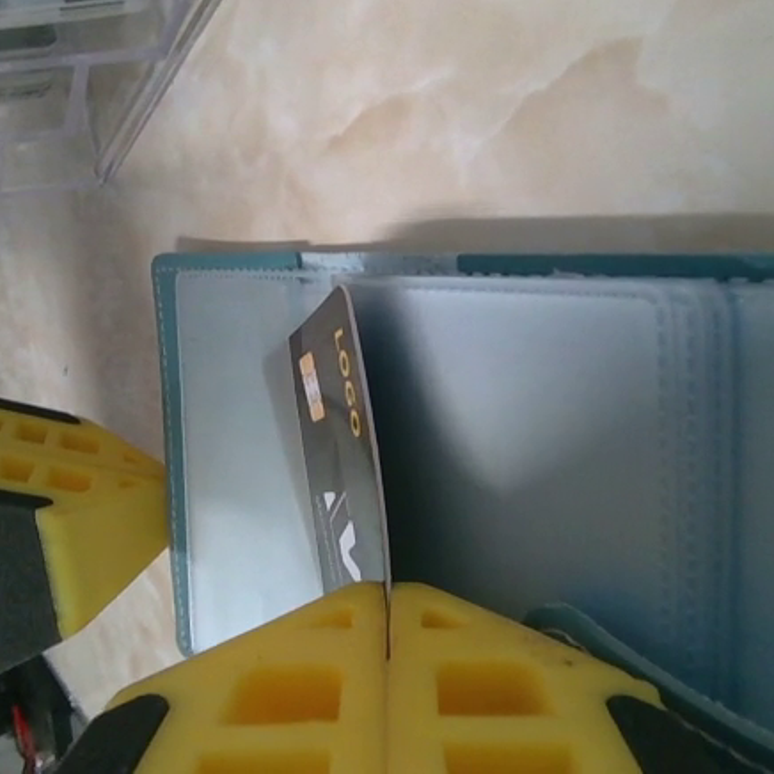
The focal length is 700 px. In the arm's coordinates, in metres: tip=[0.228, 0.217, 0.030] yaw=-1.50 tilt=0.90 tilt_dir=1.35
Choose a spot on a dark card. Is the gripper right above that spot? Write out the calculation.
Dark card: pixel (341, 455)
Going straight down, the gripper lands at: (473, 579)
Offset right in the picture ≈ -0.023 m
Offset up in the picture ≈ 0.014 m
Picture right, in the arm's axes = (cos(yaw), sin(yaw)) = (cos(-1.50), sin(-1.50)) = (0.071, -0.997)
Picture up, in the arm's axes = (-sin(yaw), cos(yaw)) = (0.997, 0.071)
Move = offset right · picture right + offset up · picture up = -0.023 · (0.071, -0.997) + 0.014 · (0.997, 0.071) = (0.012, 0.024) m
Target = tip + move = (0.228, 0.217) + (0.012, 0.024) = (0.240, 0.241) m
Distance to move = √(0.012² + 0.024²) = 0.027 m
Lined up (within 0.02 m)? 0.027 ≥ 0.02, so no
